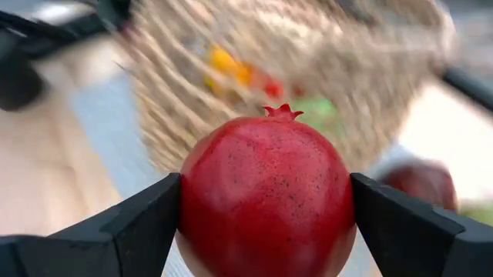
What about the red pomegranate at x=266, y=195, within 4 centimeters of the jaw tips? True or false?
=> true
